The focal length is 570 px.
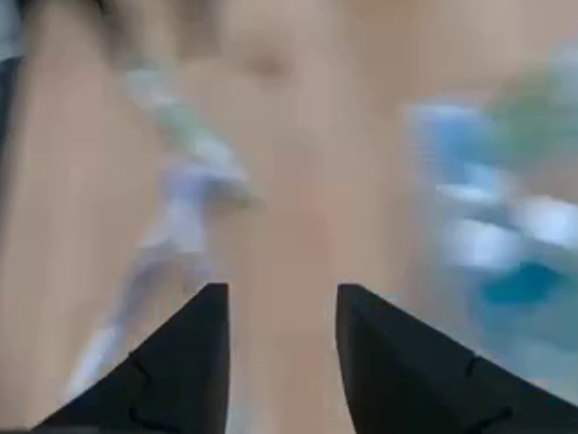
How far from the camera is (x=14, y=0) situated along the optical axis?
524 millimetres

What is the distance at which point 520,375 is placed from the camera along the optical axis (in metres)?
0.301

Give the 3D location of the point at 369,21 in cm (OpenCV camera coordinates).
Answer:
(6.2, -15.2, 45.1)

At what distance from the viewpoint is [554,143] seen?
370mm

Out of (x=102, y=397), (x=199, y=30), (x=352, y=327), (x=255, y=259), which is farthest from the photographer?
(x=199, y=30)

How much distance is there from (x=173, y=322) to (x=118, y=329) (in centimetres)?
27.7

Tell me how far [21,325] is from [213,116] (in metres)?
0.198

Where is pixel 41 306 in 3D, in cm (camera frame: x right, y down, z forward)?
(-16.3, 5.9, 36.1)

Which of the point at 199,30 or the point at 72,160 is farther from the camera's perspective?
the point at 199,30

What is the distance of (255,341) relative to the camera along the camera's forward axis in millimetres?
328

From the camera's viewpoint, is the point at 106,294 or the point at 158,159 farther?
the point at 158,159

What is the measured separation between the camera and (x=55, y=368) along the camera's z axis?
0.336 meters

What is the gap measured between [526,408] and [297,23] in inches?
17.16

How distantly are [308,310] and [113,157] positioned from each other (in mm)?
193

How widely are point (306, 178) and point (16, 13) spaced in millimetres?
350

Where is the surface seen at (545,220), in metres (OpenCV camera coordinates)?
(0.105, 0.001, 0.245)

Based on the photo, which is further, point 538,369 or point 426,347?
point 538,369

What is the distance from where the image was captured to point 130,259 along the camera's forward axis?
369 mm

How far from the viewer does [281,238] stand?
1.186 ft

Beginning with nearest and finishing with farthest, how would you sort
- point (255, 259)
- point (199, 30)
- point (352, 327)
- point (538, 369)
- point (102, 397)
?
point (102, 397) → point (352, 327) → point (538, 369) → point (255, 259) → point (199, 30)

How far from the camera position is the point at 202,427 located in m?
0.069

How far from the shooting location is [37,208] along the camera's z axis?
40.4 cm

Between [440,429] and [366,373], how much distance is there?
24 millimetres
